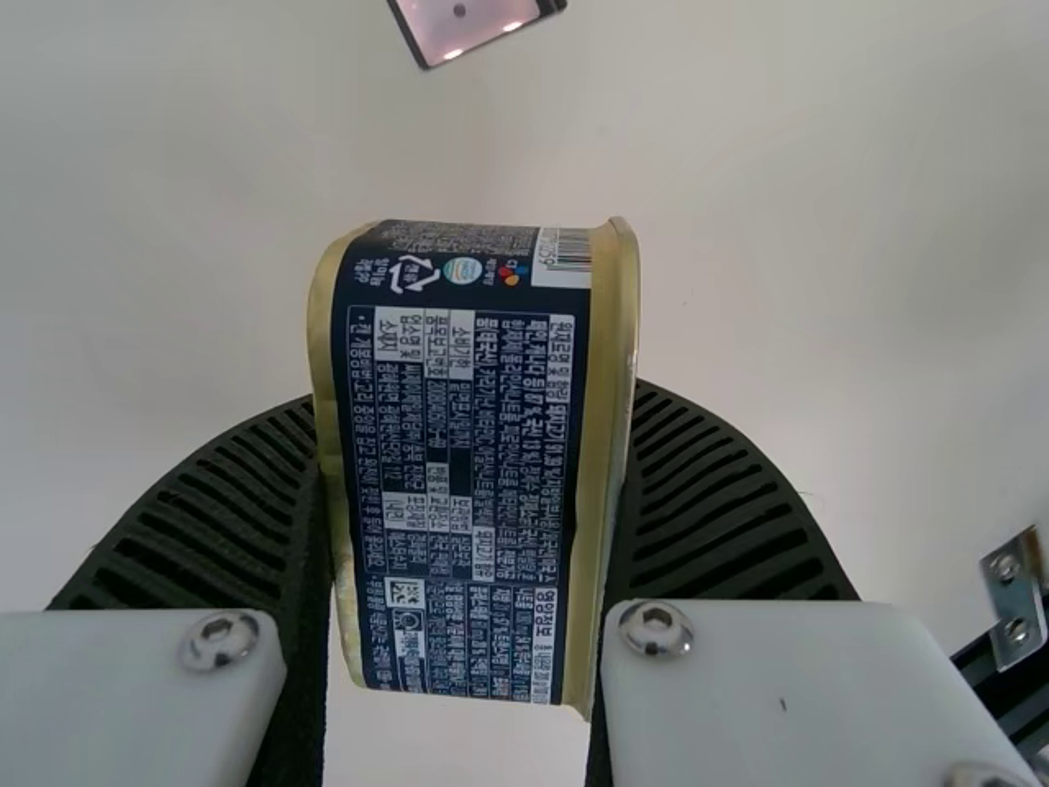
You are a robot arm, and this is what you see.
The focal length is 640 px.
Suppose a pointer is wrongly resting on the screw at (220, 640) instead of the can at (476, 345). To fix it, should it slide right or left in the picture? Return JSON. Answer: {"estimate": "right"}
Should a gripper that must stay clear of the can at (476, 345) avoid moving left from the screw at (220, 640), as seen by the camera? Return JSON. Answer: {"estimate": "no"}
